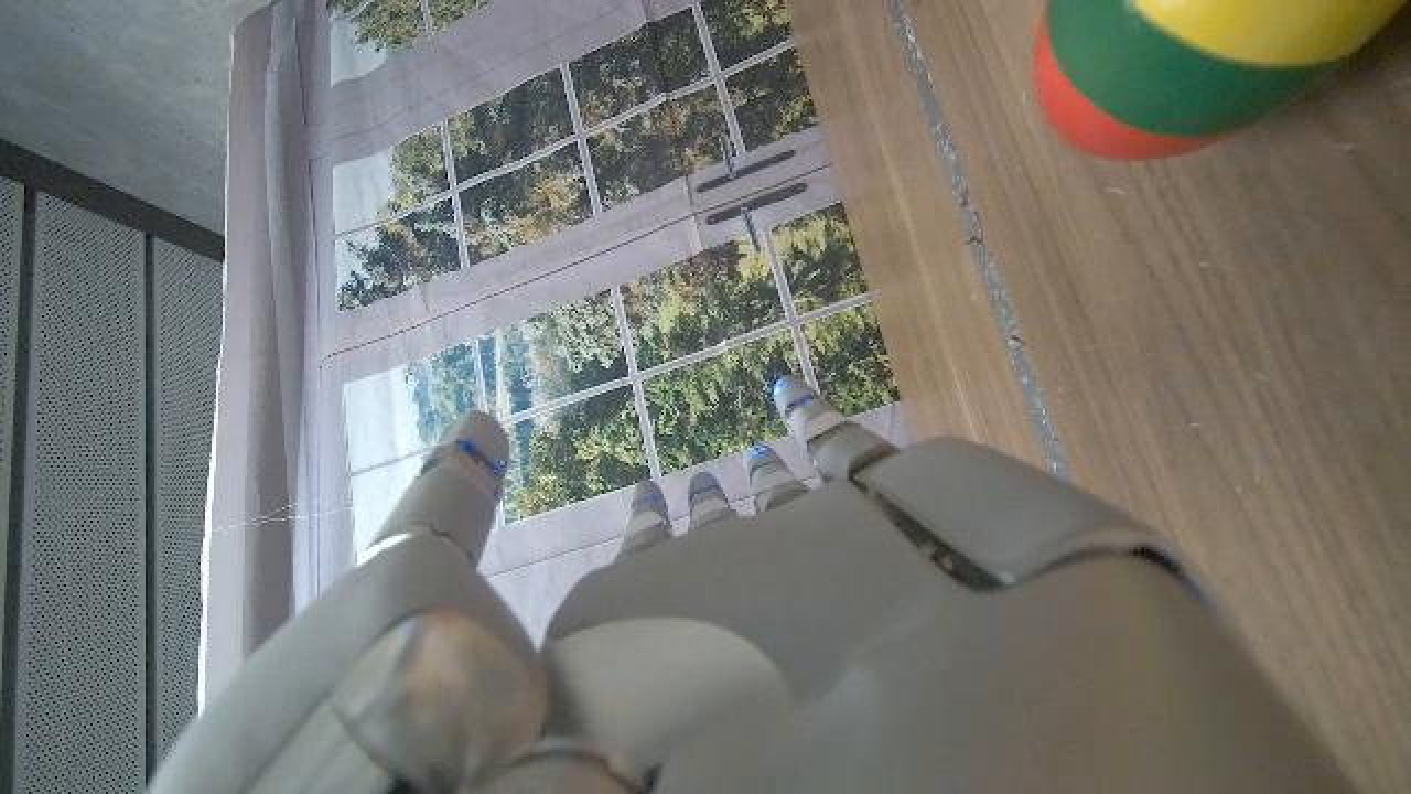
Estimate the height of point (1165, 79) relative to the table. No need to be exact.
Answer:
approx. 0.05 meters
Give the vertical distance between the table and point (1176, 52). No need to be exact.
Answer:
approx. 0.05 meters
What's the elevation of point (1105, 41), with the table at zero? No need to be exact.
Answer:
approx. 0.06 meters
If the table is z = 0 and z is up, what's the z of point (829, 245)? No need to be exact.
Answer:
approx. 0.03 meters
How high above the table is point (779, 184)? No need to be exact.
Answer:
approx. 0.06 meters
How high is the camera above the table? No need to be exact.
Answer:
approx. 0.14 meters
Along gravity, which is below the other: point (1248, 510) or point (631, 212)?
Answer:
point (1248, 510)
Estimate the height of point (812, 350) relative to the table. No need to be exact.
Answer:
approx. 0.08 meters
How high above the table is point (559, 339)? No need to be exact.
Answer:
approx. 0.37 meters
